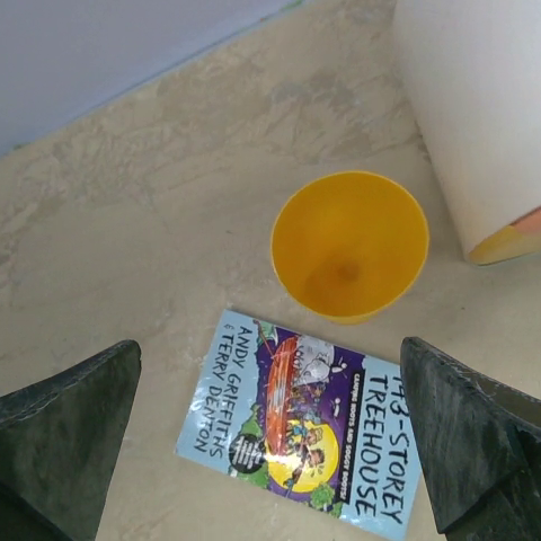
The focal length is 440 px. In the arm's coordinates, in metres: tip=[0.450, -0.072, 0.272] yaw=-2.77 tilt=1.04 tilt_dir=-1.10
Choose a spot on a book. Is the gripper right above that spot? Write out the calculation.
Book: pixel (299, 416)
Where the gripper would land: (322, 357)
Offset right in the picture ≈ -0.021 m
Offset up in the picture ≈ -0.048 m
Picture right, in the arm's axes = (cos(yaw), sin(yaw)) = (cos(-2.77), sin(-2.77)) = (-0.932, -0.363)
Picture up, in the arm's axes = (-sin(yaw), cos(yaw)) = (0.363, -0.932)
Move = offset right * picture right + offset up * picture up = -0.021 * (-0.932, -0.363) + (-0.048) * (0.363, -0.932) = (0.002, 0.052) m
New position = tip + move = (0.450, -0.072) + (0.002, 0.052) = (0.452, -0.020) m
Distance to move = sqrt(0.002^2 + 0.052^2) = 0.052 m
Lined up (within 0.02 m)? 0.052 >= 0.02, so no
